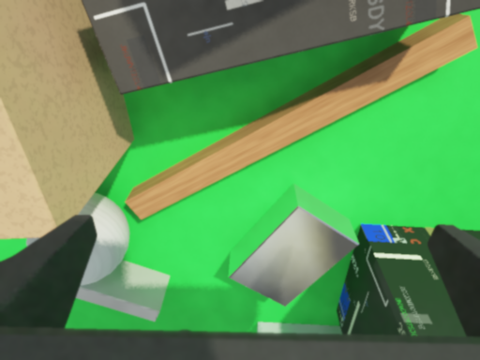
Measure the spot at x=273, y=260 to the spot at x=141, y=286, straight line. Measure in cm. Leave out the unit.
10
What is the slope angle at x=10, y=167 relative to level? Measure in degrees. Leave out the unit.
0
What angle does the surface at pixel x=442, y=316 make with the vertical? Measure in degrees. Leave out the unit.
0
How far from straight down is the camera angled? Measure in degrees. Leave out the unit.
31
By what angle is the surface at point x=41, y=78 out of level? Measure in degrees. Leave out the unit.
90
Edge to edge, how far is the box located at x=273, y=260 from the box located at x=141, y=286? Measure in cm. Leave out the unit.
5
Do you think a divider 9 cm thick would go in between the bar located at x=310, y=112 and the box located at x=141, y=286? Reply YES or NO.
NO
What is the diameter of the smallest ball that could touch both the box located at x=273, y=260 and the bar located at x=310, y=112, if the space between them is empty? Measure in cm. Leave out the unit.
3
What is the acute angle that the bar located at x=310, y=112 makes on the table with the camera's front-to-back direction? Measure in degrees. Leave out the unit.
56
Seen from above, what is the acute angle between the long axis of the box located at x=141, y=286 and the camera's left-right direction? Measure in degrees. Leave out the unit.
24
